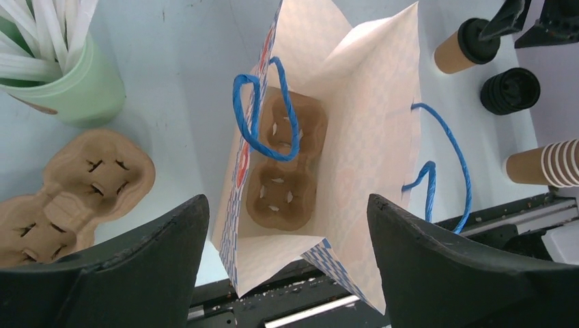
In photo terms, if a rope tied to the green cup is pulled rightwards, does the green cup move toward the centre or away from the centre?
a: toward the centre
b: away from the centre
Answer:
a
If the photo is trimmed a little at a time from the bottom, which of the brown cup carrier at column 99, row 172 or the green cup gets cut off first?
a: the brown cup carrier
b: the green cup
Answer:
a
